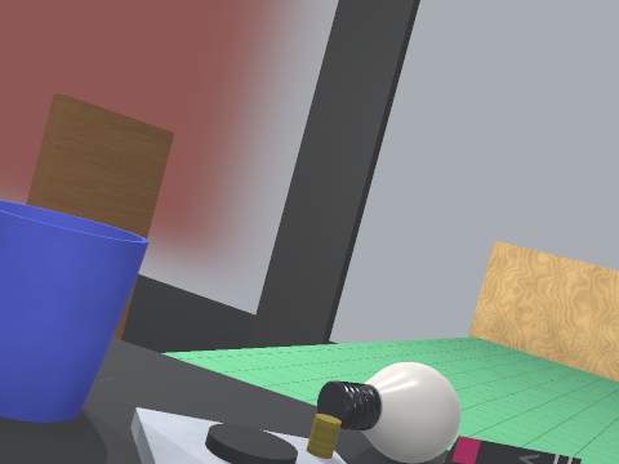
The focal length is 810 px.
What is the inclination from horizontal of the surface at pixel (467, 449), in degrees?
90
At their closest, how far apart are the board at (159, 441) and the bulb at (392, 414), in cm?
1
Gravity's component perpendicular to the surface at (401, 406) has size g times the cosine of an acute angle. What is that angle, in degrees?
70
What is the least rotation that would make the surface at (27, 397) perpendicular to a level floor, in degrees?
9
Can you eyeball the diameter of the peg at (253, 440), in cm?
4
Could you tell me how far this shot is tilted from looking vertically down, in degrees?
89
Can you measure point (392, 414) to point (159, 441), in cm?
14
